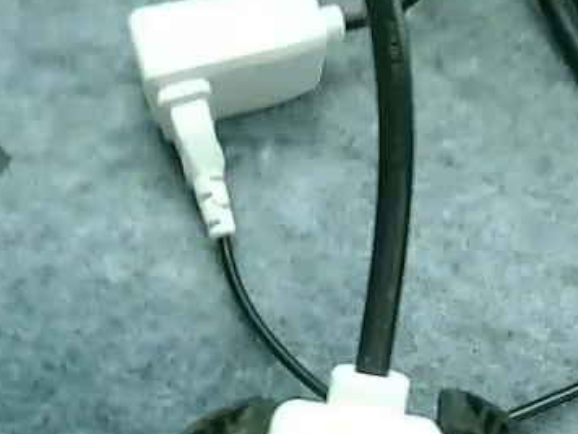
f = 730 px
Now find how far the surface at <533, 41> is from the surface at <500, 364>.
My estimate is 0.100 meters.
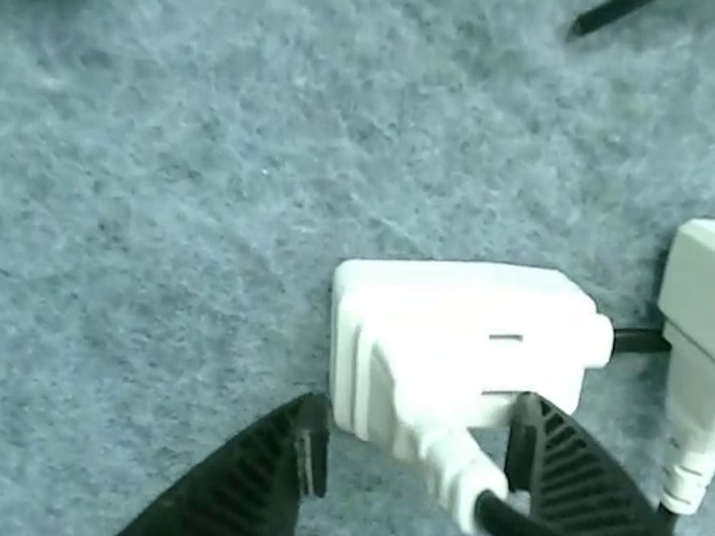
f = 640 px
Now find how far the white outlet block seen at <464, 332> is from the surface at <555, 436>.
My estimate is 0.032 meters.
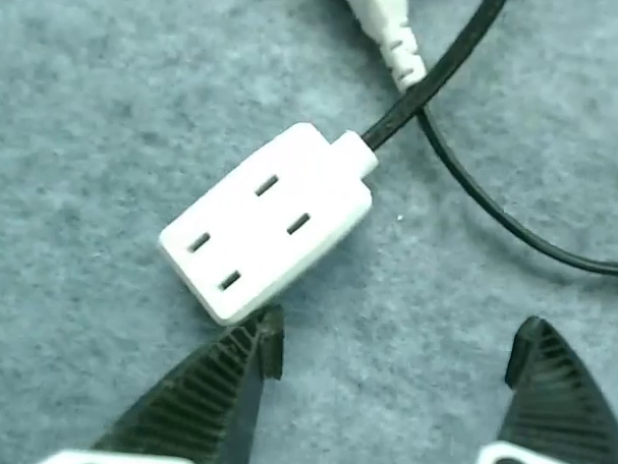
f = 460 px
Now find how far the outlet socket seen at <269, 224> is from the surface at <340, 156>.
My estimate is 0.023 meters.
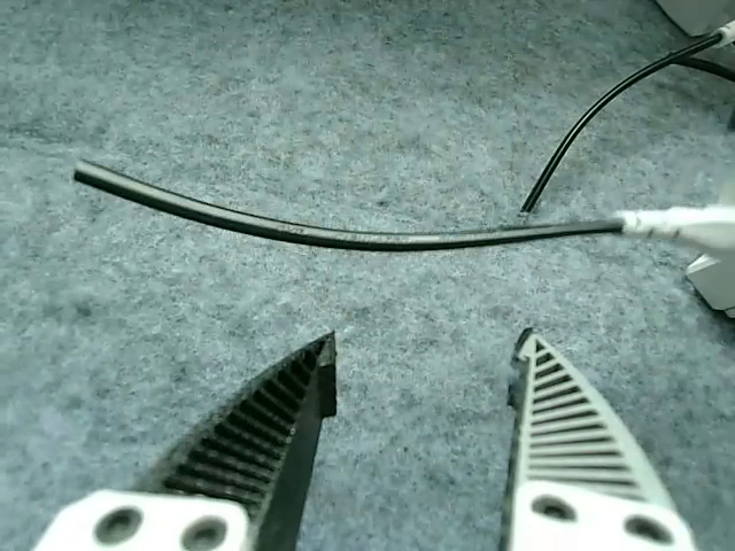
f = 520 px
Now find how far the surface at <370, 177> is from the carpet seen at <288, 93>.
My estimate is 0.051 meters.
